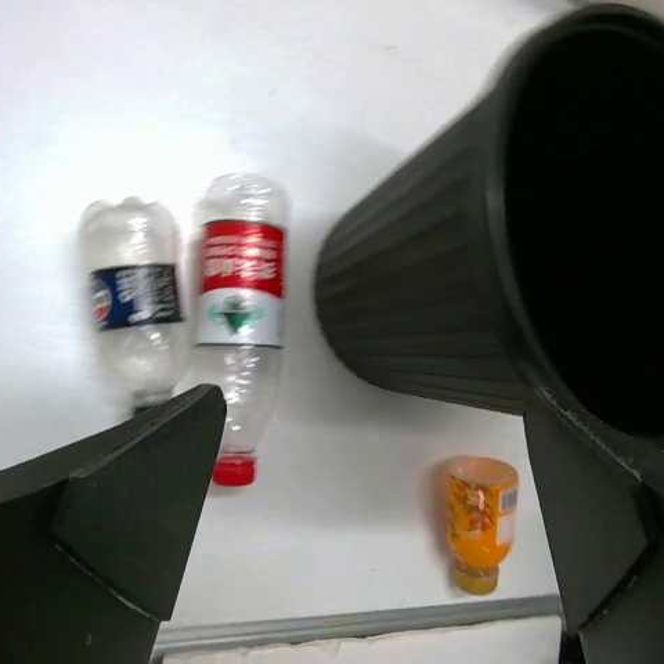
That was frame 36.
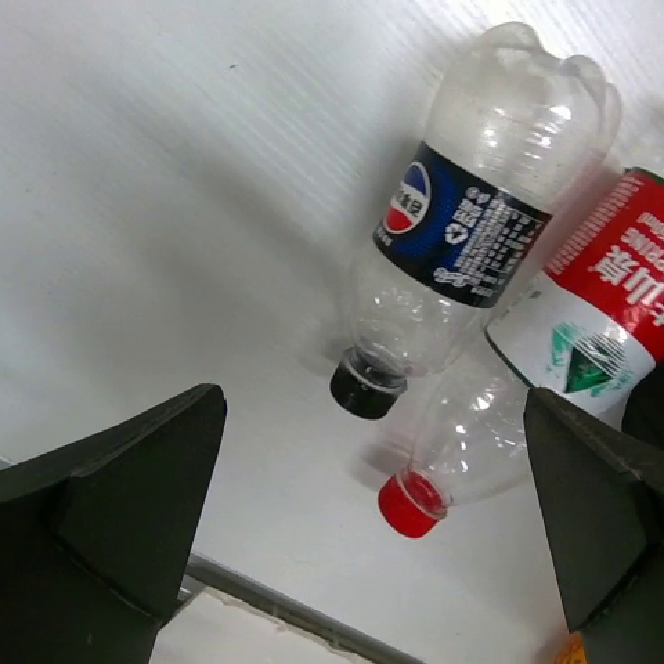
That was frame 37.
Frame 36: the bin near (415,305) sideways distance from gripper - Right 2 centimetres
